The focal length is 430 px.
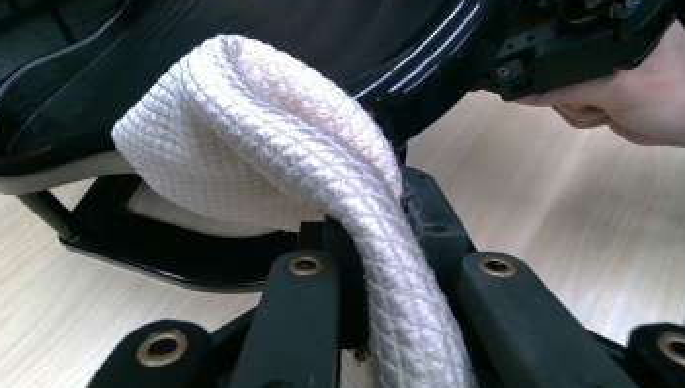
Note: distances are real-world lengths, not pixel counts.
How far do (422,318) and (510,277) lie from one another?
1.7 centimetres

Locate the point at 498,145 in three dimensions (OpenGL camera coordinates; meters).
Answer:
(0.140, 0.044, -0.380)

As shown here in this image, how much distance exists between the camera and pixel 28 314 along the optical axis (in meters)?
0.295

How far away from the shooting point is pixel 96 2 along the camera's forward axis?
1.526 metres

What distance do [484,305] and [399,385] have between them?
0.059 ft

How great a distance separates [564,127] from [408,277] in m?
0.382

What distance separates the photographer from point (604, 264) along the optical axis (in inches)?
12.54

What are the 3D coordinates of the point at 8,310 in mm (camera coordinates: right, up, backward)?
(-234, -82, -296)

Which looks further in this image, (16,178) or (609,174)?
(609,174)

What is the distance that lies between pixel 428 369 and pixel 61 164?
198 millimetres

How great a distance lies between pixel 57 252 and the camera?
1.050ft

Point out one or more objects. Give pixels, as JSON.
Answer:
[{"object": "white cloth", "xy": [268, 151]}]

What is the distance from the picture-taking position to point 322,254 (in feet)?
0.260

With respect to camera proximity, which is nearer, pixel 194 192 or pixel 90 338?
pixel 194 192

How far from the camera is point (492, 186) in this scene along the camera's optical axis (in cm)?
35.6

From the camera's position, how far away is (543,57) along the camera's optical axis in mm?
195

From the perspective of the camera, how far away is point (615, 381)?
0.051 m

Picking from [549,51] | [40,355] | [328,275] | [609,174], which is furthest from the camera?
[609,174]
